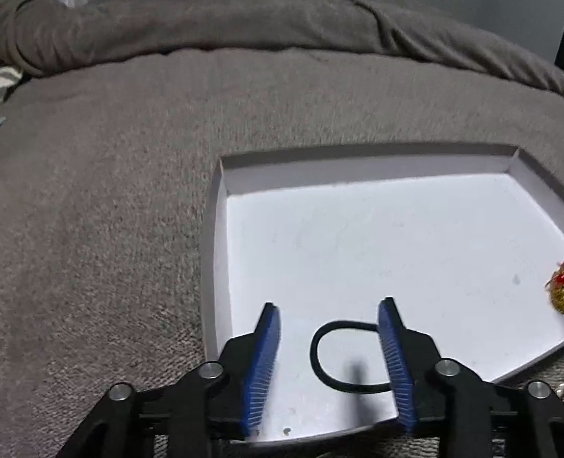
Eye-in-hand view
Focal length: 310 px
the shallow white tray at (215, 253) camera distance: 0.173 m
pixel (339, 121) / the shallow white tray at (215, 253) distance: 0.238 m
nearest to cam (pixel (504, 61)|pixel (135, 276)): pixel (135, 276)
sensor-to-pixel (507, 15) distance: 1.373 m
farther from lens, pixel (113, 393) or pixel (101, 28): pixel (101, 28)
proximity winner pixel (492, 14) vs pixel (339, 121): pixel (339, 121)
